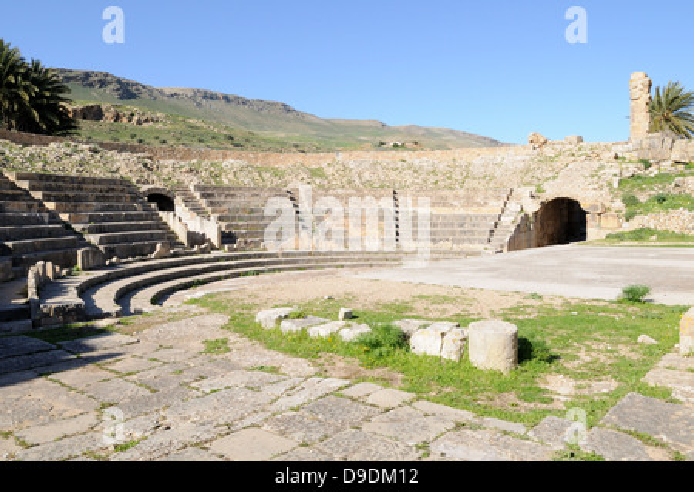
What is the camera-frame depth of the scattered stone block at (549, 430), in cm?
367.0
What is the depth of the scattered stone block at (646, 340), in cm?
610.2
